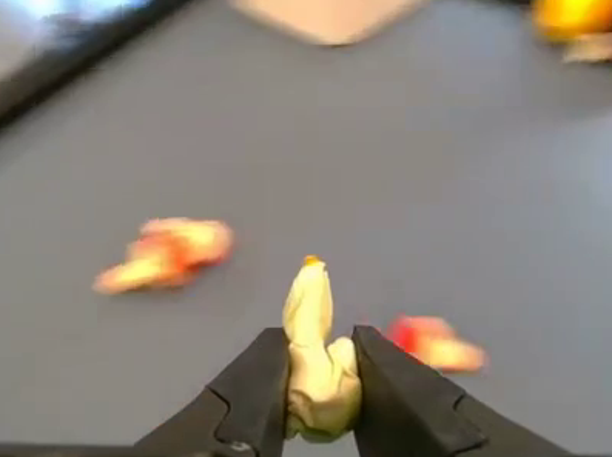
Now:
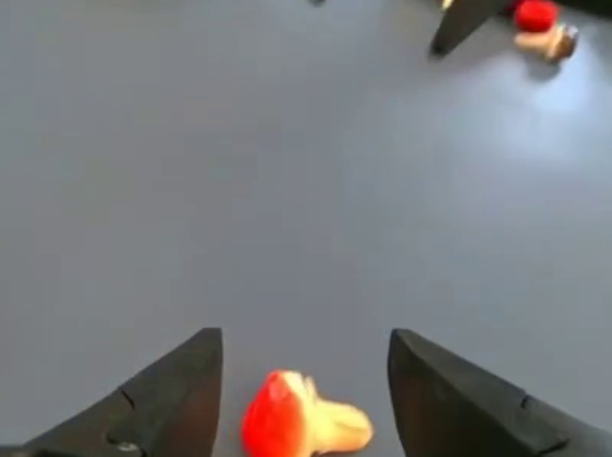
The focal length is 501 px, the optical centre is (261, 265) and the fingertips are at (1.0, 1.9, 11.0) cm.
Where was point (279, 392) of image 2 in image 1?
[410, 333]
